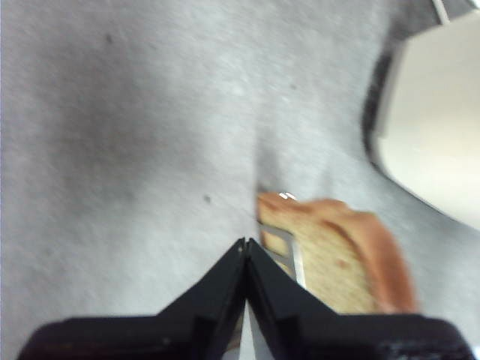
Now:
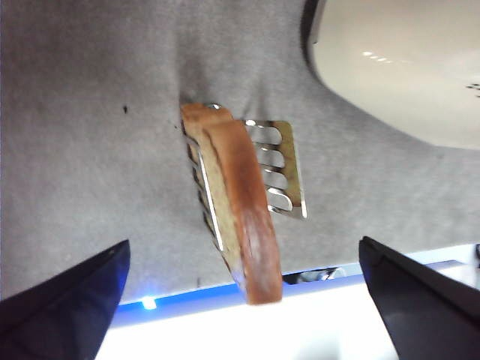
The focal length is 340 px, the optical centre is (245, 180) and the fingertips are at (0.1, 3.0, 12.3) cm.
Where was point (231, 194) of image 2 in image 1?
[384, 293]
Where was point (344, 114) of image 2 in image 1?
[402, 203]
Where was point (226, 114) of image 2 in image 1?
[342, 206]
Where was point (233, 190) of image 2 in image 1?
[387, 288]
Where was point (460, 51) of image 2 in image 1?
out of view
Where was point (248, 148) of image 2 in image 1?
[392, 244]
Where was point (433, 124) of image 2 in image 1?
out of view
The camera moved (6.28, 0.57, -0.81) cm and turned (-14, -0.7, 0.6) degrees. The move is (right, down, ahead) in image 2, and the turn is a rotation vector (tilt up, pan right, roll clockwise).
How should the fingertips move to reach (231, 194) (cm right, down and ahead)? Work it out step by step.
Match in image 1: (384, 293)
Lens distortion: small
With the camera's turn undone = (384, 293) rotated by (14, 0.7, -0.6) degrees = (383, 205)
Shift in x = 383 - 231 = 152 px
Pixels from centre = 383 - 245 = 138 px
Depth = (focal length * move right - pixels from centre * move ahead) / shift = (340 * 6.28 - 138 * (-0.81)) / 152 = (2135.2 - (-111.78)) / 152 = 2246.98 / 152 = 14.8 cm
Right of the camera = (x - centre x) * depth / focal length = (231 - 245) * 14.8 / 340 = -0.6 cm
Down from the camera = (y - centre y) * depth / focal length = (194 - 180) * 14.8 / 340 = 0.6 cm
Offset = (right, down, depth) - fingertips = (-0.6, 0.6, 14.8) - (0.1, 3.0, 12.3) = (-0.7, -2.4, 2.5) cm
Is that point where the fingertips would close? no
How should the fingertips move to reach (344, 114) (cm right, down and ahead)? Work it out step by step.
Match in image 1: (402, 203)
Lens distortion: small
With the camera's turn undone = (402, 203) rotated by (14, 0.7, -0.6) degrees = (409, 117)
Shift in x = 409 - 344 = 65 px
Pixels from centre = 409 - 245 = 164 px
Depth = (focal length * move right - pixels from centre * move ahead) / shift = (340 * 6.28 - 164 * (-0.81)) / 65 = (2135.2 - (-132.84)) / 65 = 2268.04 / 65 = 34.9 cm
Right of the camera = (x - centre x) * depth / focal length = (344 - 245) * 34.9 / 340 = 10.2 cm
Down from the camera = (y - centre y) * depth / focal length = (114 - 180) * 34.9 / 340 = -6.8 cm
Offset = (right, down, depth) - fingertips = (10.2, -6.8, 34.9) - (0.1, 3.0, 12.3) = (10.1, -9.8, 22.6) cm
Is that point where the fingertips would close? no
